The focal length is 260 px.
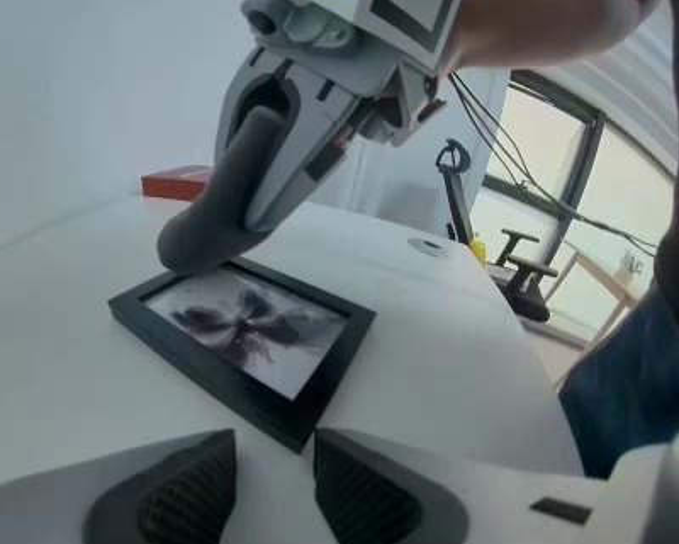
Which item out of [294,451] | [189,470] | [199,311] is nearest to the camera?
[189,470]

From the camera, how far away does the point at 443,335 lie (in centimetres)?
21.4

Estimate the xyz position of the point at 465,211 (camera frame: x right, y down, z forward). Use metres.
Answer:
(0.696, -0.335, 1.406)

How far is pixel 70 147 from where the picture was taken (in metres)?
0.221

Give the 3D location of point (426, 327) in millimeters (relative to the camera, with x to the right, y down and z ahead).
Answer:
(75, 45, 218)

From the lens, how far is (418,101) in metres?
0.134

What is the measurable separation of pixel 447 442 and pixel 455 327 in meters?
0.124

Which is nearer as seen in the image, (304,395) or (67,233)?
(304,395)

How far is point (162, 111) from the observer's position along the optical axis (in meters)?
0.379

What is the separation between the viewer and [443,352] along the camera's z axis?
0.193 m

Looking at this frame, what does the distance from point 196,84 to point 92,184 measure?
335 mm

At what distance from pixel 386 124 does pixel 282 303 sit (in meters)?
0.144

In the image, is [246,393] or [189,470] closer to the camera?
[189,470]

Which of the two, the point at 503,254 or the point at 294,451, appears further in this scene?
the point at 503,254

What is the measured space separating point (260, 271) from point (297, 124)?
0.117 m

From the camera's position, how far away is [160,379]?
104 millimetres

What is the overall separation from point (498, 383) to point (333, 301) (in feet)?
0.466

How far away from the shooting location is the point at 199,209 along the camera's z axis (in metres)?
0.145

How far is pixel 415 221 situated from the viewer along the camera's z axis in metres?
1.740

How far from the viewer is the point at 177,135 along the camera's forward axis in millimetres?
438

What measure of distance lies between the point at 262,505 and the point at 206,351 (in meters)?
0.082

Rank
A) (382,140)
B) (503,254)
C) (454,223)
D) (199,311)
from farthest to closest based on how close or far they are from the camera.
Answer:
(503,254), (454,223), (382,140), (199,311)

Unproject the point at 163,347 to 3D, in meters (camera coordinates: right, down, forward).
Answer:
(-0.095, 0.040, 0.114)
